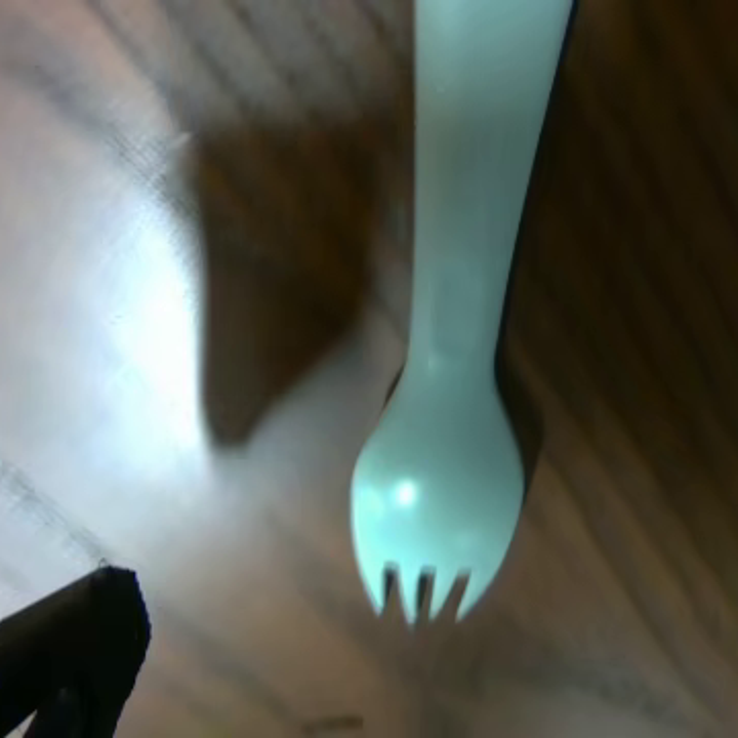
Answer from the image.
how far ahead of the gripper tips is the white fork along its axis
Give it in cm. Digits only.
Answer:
1.5
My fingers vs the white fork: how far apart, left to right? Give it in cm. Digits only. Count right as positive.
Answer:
0.2
